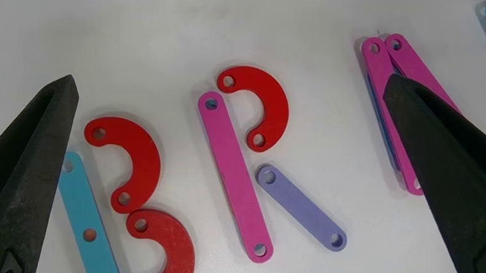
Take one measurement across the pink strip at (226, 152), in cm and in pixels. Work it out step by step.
Real span ≈ 13.1 cm
Edges: (207, 93), (263, 261)
Apparent span = √((263 - 207)² + (261 - 93)²) = 177 px
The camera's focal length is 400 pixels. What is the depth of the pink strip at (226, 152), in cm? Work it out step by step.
Distance = focal length · real span / apparent span = 400 · 13.1 / 177 = 29.6 cm
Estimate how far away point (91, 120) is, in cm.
29.4
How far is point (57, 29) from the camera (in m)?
0.300
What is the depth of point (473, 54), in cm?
34.1
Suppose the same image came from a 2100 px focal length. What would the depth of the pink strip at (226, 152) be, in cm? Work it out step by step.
Distance = focal length · real span / apparent span = 2100 · 13.1 / 177 = 155.4 cm
